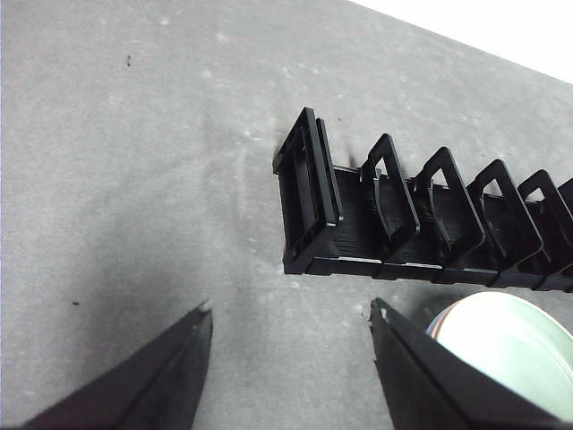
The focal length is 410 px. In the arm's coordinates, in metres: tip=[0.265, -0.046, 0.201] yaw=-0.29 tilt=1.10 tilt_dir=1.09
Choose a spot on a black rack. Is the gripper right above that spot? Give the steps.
Black rack: at (356, 221)
Where the gripper would land: below the image
Gap right in the image ≈ 0.128 m
Gap up in the image ≈ 0.200 m
Image right, in the arm's axes = (cos(yaw), sin(yaw)) = (cos(-0.29), sin(-0.29)) = (0.958, -0.286)
Image up, in the arm's axes = (-sin(yaw), cos(yaw)) = (0.286, 0.958)
Move = gap right × image right + gap up × image up = 0.128 × (0.958, -0.286) + 0.200 × (0.286, 0.958) = (0.180, 0.155) m
New position = tip + move = (0.265, -0.046) + (0.180, 0.155) = (0.445, 0.109) m
Length of the move = √(0.180² + 0.155²) = 0.238 m
Lined up (within 0.02 m)? 0.238 ≥ 0.02, so no
